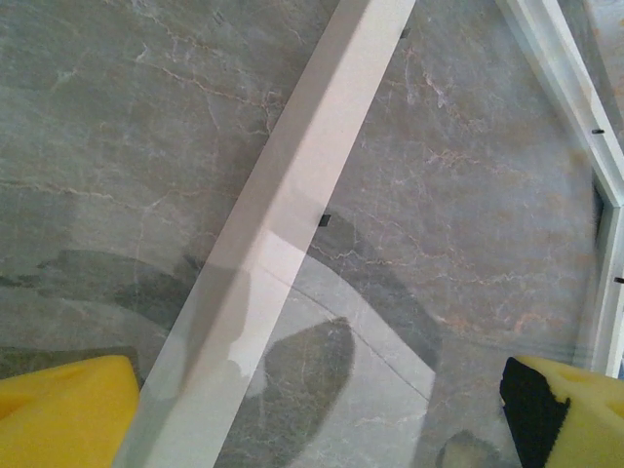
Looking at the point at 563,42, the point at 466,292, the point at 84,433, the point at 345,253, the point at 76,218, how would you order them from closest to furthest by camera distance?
the point at 84,433 → the point at 76,218 → the point at 345,253 → the point at 466,292 → the point at 563,42

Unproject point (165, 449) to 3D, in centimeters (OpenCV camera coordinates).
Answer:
(-3.7, 5.7, 10.0)

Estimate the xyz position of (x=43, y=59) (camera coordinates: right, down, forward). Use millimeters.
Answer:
(-68, -45, 98)

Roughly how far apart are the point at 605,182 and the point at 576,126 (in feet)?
0.246

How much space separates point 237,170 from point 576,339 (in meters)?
0.340

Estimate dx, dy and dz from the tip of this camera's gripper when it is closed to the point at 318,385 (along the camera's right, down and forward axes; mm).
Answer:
(3, 26, 62)

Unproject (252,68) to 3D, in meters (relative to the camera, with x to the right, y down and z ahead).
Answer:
(-0.019, -0.059, 0.135)

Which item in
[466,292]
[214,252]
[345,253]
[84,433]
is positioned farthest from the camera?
[466,292]

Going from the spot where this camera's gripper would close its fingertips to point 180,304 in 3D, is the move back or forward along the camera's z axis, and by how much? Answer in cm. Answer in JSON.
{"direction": "forward", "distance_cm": 2.8}

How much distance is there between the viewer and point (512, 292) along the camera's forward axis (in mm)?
254

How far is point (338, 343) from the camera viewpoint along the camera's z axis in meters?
0.161

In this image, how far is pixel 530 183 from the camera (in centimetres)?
26.8

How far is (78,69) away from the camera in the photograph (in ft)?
0.338

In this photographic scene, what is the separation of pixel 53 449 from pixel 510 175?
0.267 metres

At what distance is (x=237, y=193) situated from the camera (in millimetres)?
132

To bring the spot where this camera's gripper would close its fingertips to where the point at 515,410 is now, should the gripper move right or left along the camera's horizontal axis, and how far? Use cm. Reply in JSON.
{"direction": "right", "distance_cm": 4.7}

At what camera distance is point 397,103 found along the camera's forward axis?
18.2cm

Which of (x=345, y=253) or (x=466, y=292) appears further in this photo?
(x=466, y=292)

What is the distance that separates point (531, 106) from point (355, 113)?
20.1 cm

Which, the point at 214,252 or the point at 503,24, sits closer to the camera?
the point at 214,252

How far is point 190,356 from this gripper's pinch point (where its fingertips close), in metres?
0.035

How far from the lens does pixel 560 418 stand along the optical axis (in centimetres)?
7.2

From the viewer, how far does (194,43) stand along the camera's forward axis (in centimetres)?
12.2

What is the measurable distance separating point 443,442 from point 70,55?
23.9 centimetres

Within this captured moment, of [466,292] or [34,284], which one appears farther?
[466,292]

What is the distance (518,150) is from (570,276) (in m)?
0.134

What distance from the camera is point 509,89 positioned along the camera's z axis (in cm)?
24.7
